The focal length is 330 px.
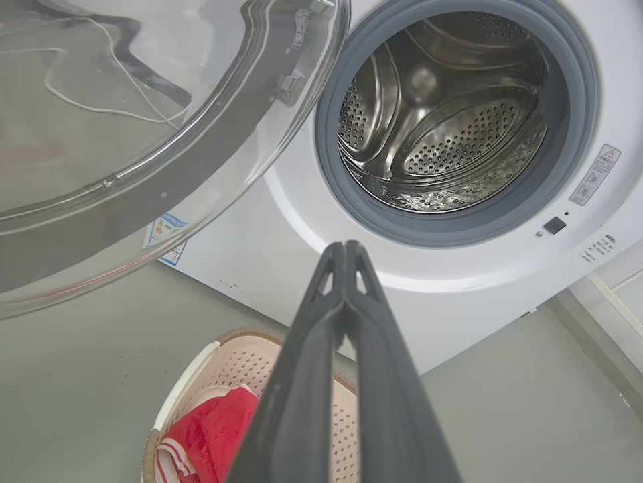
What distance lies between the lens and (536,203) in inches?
16.97

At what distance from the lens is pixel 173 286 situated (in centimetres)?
63.1

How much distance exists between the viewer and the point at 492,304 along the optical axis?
52.7 cm

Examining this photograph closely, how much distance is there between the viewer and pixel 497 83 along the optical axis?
682 mm

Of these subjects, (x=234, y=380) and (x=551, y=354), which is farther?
(x=551, y=354)

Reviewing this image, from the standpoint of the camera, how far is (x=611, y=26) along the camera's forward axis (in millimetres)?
296

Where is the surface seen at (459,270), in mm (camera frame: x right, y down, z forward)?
(223, 48, 521)

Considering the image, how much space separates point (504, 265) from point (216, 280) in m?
0.496

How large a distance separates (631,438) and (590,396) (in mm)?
235

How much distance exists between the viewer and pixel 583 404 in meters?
1.118

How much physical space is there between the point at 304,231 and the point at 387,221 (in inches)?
5.11

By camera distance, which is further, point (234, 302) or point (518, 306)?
point (234, 302)

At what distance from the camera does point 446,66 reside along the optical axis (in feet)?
2.245

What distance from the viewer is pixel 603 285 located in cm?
160.8

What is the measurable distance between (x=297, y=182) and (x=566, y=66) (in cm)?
35.6

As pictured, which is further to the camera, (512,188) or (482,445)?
(482,445)

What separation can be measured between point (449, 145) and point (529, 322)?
37.56 inches

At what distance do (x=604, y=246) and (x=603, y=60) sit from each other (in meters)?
0.254

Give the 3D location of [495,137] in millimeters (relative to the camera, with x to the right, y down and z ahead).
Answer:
(419, -252, 753)

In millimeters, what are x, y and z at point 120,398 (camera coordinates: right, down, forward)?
(-281, 219, 482)

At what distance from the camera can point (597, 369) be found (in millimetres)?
1375

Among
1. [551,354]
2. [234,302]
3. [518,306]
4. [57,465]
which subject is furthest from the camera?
[551,354]

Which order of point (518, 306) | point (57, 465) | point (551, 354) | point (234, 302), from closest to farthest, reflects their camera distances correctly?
1. point (57, 465)
2. point (518, 306)
3. point (234, 302)
4. point (551, 354)
